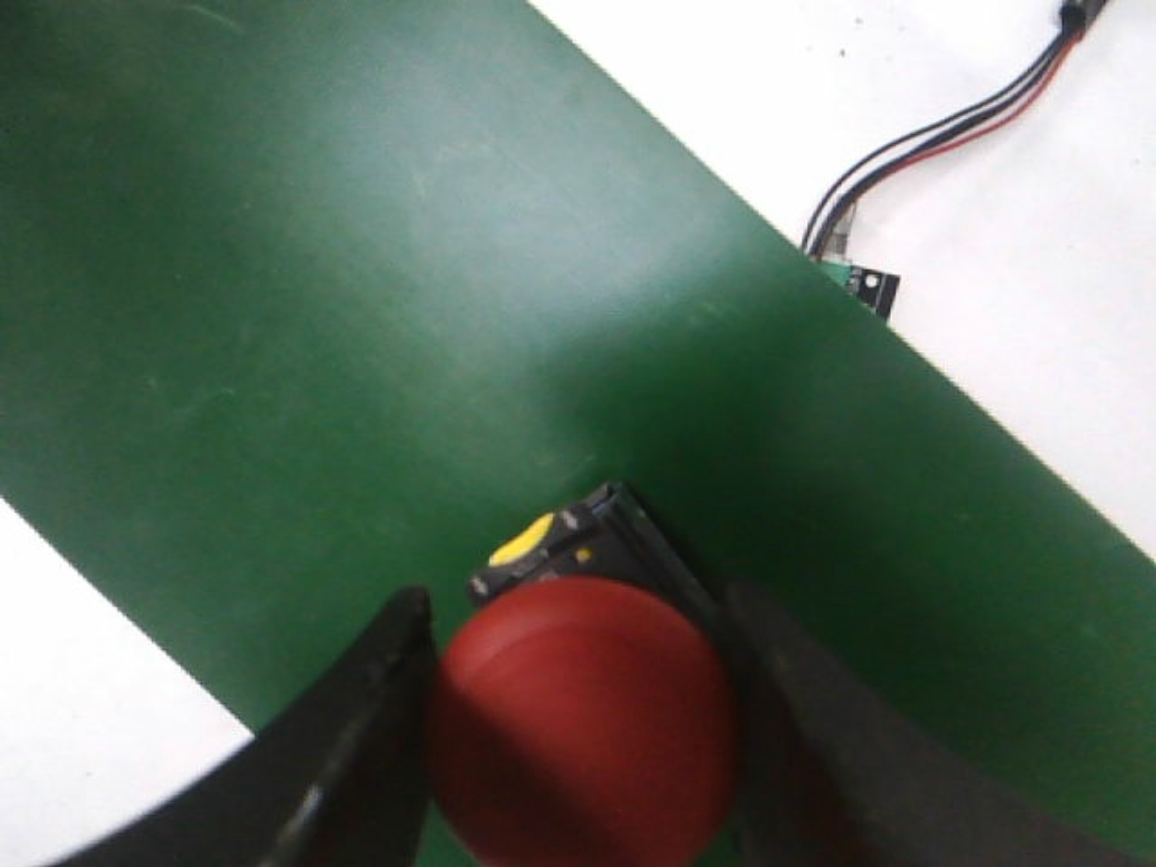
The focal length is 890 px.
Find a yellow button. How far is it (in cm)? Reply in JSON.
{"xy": [528, 540], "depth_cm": 14.4}
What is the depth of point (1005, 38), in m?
0.226
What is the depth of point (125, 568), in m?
0.183
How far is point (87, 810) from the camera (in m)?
0.263
